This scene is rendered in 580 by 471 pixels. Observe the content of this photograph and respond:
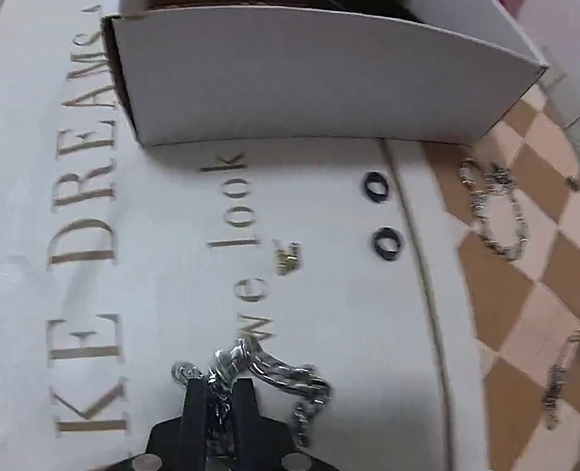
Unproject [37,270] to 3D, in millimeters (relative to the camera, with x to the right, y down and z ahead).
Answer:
(-96, 11, 122)

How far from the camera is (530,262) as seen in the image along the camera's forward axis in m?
0.176

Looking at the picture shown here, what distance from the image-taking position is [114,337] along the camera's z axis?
120mm

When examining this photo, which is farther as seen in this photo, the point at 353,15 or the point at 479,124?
the point at 479,124

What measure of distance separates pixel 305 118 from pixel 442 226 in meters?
0.079

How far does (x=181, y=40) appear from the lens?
0.105m

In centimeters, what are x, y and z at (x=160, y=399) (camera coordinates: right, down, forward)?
(-4.3, 5.6, 11.5)

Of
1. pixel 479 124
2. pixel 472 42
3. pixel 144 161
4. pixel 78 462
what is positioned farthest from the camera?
pixel 479 124

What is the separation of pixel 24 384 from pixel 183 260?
78 mm

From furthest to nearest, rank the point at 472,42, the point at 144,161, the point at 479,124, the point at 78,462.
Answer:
1. the point at 479,124
2. the point at 144,161
3. the point at 472,42
4. the point at 78,462

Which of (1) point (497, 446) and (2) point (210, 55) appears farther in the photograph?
(1) point (497, 446)

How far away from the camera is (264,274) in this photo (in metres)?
0.141

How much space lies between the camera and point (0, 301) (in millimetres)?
114

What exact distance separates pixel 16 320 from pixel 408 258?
161 millimetres

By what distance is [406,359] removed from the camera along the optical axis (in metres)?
0.141

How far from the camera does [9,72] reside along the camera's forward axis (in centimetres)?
15.8

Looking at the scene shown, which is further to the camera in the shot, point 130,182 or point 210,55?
point 130,182

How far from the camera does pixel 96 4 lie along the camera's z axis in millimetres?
191

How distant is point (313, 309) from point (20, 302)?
11.3 centimetres

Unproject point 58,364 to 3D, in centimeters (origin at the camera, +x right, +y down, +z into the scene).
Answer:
(-8.2, 4.5, 11.1)

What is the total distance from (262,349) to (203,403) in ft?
0.117

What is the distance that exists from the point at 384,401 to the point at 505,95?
149mm

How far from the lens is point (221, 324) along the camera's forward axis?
13.0 cm
